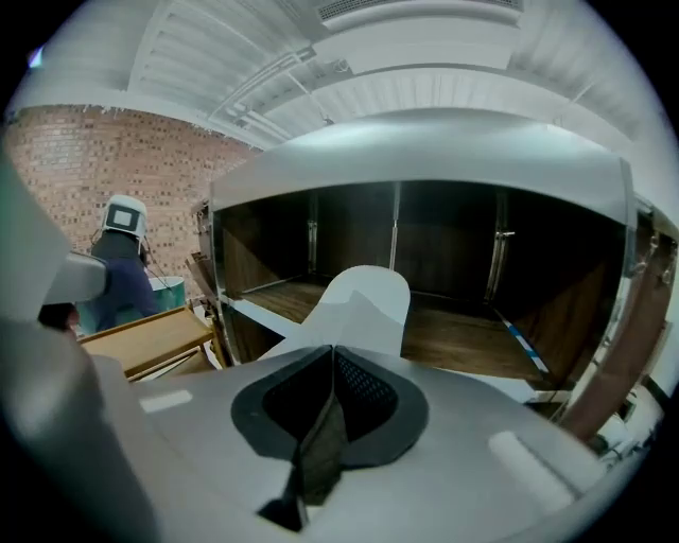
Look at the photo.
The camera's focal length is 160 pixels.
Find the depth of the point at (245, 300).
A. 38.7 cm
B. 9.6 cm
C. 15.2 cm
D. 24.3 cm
A

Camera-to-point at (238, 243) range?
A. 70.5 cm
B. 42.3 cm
B

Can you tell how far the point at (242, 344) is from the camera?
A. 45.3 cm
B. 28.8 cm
A

